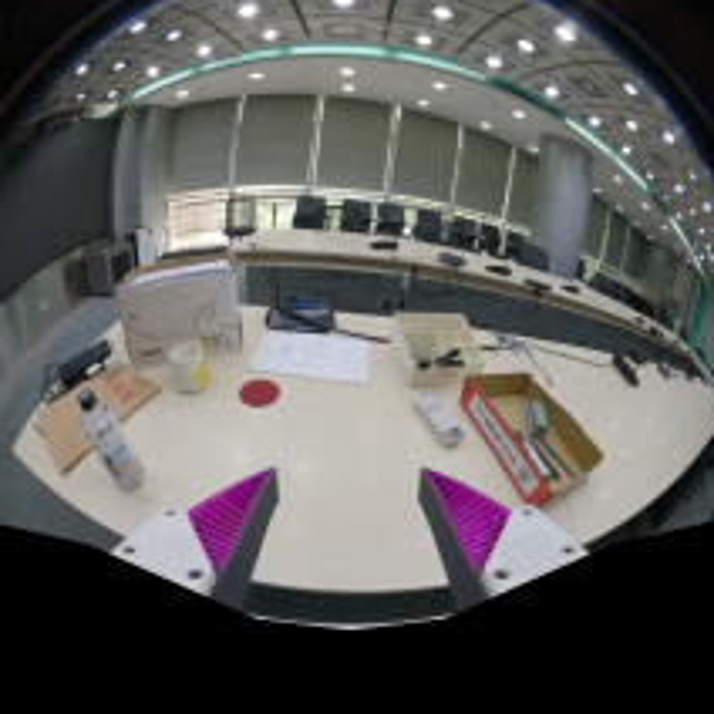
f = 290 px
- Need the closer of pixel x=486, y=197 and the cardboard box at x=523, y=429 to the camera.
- the cardboard box at x=523, y=429
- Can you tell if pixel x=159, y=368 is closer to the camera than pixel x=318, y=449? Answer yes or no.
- no
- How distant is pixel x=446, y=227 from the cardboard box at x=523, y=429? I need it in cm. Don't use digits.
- five hundred thirty-nine centimetres
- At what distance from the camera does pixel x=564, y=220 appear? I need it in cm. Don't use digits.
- three hundred nineteen centimetres
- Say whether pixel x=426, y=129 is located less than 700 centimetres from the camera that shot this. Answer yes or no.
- yes
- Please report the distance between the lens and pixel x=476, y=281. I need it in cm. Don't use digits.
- one hundred ninety-two centimetres
